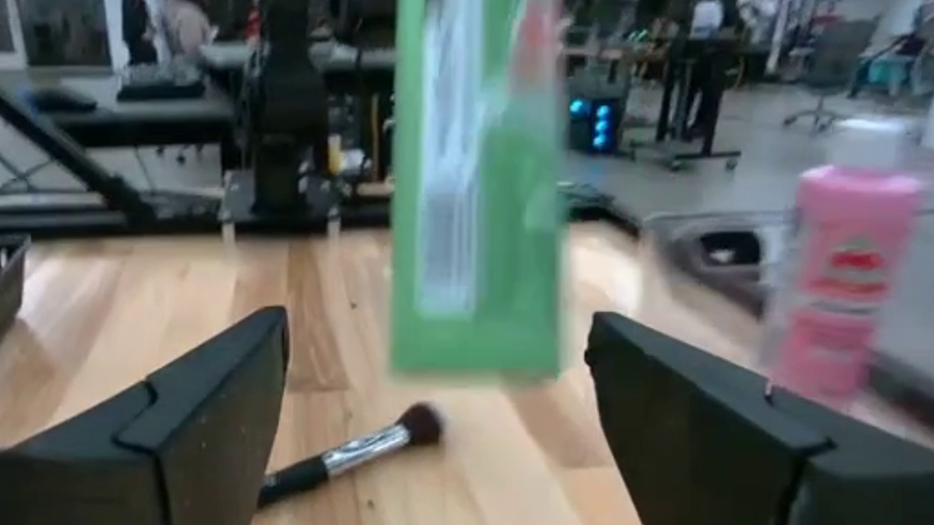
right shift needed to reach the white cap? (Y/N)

Y.

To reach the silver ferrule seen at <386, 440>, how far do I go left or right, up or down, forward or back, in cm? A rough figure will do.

The TCP reaches the silver ferrule seen at <386, 440> after a tool-frame translation of 1 cm left, 15 cm down and 15 cm forward.

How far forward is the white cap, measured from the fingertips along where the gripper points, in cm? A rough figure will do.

The white cap lies ahead of the gripper tips, along the gripper axis, by 19 cm.

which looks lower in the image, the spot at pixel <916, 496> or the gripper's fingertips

The spot at pixel <916, 496> is lower in the image.

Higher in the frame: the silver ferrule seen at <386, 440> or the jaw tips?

The jaw tips are higher in the frame.

